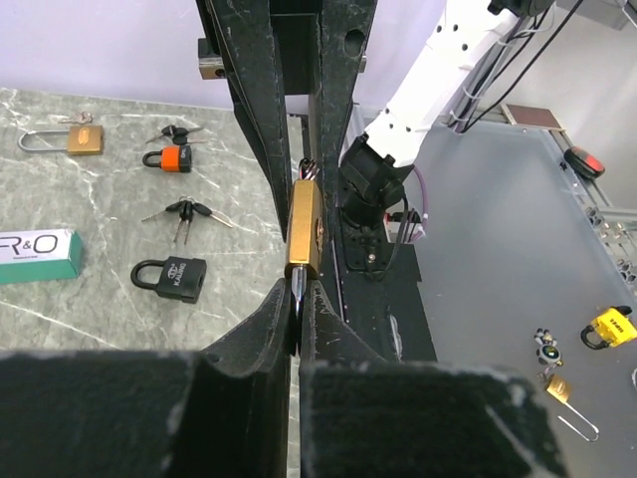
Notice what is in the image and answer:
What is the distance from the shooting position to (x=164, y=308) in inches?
18.96

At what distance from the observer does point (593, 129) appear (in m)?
1.00

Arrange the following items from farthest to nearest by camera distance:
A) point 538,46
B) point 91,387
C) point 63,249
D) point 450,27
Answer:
1. point 538,46
2. point 63,249
3. point 450,27
4. point 91,387

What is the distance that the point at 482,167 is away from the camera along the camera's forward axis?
0.75 metres

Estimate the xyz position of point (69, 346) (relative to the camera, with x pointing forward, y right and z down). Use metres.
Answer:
(0.435, -0.280, 0.118)

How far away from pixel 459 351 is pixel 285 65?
0.46 m

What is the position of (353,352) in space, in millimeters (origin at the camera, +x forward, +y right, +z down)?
(79, 7, 22)

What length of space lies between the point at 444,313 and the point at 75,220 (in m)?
0.53

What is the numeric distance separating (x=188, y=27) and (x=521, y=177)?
663 mm

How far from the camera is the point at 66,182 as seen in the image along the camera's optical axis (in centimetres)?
55.8

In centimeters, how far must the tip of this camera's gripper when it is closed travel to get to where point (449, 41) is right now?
37.2

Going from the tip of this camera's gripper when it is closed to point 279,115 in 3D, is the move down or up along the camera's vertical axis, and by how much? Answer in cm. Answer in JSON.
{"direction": "up", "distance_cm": 6.4}

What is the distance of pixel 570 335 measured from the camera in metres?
0.57

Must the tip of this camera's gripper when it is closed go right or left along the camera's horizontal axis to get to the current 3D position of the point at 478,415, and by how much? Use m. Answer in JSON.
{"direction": "right", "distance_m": 0.019}

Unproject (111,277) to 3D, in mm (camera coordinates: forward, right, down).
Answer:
(491, -260, 45)

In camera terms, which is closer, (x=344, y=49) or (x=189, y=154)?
(x=344, y=49)

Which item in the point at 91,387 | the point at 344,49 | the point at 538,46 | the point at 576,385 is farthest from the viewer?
the point at 538,46

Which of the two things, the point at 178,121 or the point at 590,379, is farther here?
the point at 178,121

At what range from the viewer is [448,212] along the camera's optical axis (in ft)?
2.18

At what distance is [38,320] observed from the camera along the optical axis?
1.461 feet

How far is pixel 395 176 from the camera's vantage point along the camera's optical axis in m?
0.51

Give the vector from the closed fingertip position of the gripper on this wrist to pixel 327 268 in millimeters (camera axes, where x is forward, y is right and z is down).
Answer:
(411, 21, 21)

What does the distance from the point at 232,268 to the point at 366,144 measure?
0.24 metres

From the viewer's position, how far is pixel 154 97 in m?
0.73

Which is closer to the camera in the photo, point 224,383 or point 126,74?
point 224,383

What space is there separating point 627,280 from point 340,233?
19.73 inches

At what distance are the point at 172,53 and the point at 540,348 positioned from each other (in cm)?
74.0
